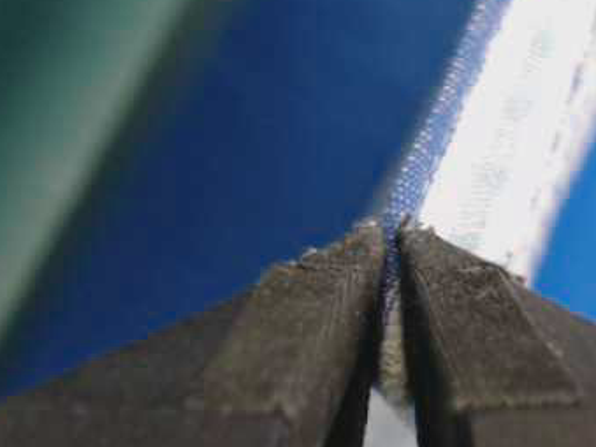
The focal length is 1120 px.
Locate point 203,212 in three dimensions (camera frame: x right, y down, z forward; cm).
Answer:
(-3.5, -0.4, 42.0)

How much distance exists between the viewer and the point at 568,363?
10.2cm

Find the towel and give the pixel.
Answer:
(577, 0)

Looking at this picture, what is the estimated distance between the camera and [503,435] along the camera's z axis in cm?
8.9

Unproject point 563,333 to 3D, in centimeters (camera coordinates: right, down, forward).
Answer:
(2.7, 1.1, 11.1)

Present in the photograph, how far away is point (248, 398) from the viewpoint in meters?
0.097

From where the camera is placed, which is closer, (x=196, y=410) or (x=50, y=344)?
(x=196, y=410)

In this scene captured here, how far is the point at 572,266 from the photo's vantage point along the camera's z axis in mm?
379

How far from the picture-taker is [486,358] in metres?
0.106

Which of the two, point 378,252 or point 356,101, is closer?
point 378,252

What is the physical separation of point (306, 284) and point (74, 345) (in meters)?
0.287

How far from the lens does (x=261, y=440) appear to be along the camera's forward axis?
0.301 feet

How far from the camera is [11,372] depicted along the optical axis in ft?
1.324

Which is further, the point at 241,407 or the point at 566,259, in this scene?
the point at 566,259

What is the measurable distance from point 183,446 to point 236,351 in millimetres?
20

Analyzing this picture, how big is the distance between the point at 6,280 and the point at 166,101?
0.094 meters

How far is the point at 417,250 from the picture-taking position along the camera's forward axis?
0.150 m
